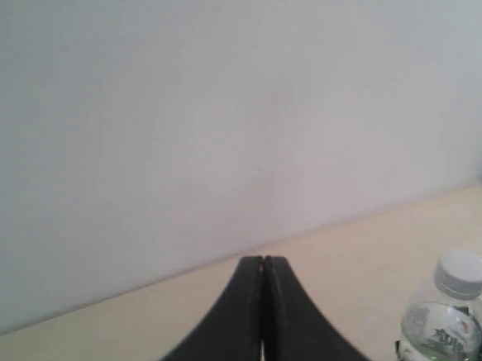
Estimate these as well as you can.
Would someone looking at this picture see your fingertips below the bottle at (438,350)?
no
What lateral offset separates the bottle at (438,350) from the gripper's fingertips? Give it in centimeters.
right by 15.3 centimeters
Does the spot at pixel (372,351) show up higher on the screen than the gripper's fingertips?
no
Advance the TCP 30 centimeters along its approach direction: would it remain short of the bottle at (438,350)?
no
